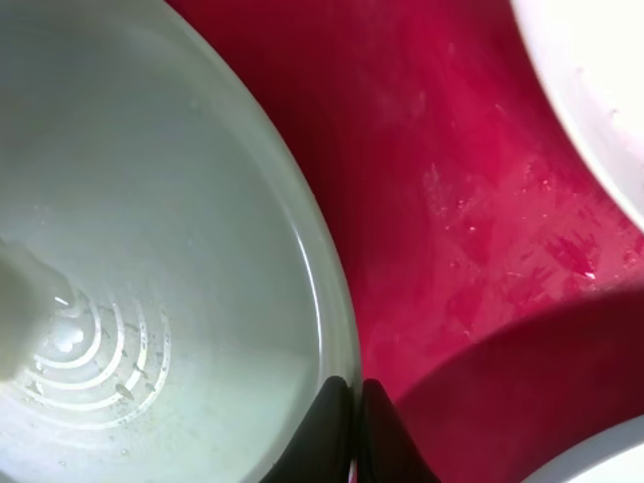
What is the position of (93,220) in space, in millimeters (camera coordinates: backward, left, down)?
(-114, 58, -5)

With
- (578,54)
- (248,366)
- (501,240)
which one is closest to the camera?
(578,54)

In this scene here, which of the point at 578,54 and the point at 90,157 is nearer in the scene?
the point at 578,54

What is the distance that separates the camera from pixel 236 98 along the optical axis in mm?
97

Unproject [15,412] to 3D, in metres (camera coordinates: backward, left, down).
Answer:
(-0.139, 0.094, 0.052)

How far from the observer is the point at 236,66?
0.10m

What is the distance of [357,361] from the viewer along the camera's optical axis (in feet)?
0.36

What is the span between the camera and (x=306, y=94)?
3.75 inches

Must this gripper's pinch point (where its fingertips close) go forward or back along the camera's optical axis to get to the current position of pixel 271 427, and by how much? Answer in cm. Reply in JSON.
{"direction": "forward", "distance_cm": 2.4}

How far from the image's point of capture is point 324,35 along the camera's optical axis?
91 mm

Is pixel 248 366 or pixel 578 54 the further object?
pixel 248 366

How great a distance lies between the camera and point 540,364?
0.322ft

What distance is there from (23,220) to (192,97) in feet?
0.20

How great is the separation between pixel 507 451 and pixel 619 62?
3.60 inches

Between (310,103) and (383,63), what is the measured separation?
18 millimetres

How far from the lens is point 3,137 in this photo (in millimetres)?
114

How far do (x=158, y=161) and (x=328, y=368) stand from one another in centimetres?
6.5

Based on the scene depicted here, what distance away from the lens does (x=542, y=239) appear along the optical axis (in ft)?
0.30

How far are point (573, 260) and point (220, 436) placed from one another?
0.10m

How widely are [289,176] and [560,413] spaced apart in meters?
0.09

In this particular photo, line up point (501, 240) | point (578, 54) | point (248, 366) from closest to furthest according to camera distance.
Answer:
point (578, 54), point (501, 240), point (248, 366)

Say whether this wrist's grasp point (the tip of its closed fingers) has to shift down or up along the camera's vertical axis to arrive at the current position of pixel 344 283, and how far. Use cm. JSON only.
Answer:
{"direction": "up", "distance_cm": 2.4}

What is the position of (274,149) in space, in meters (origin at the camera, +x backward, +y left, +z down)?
(-0.098, 0.010, -0.021)

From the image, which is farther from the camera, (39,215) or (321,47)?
(39,215)

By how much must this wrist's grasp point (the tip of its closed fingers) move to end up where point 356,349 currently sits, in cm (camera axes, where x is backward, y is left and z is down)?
(-1.3, -0.2, -0.8)

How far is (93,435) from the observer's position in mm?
134

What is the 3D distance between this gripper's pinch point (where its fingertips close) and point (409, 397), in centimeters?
2.2
